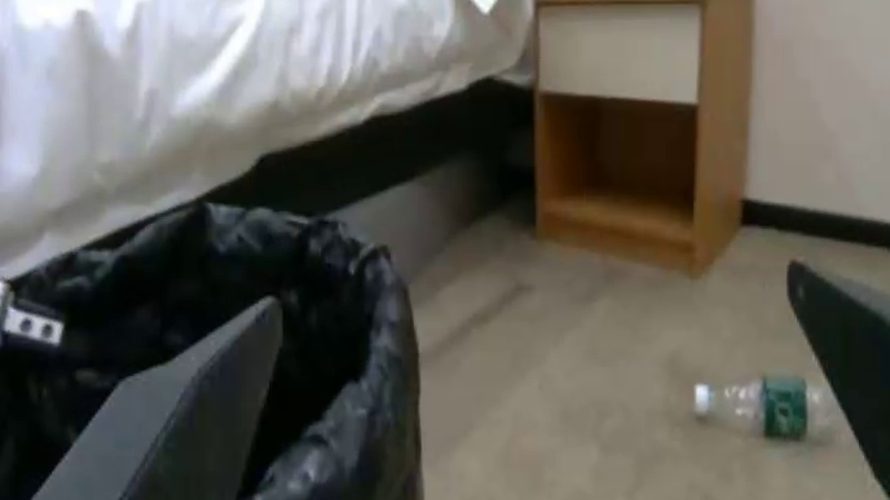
Sanity check: how long is the bottle really in inches?
8.0
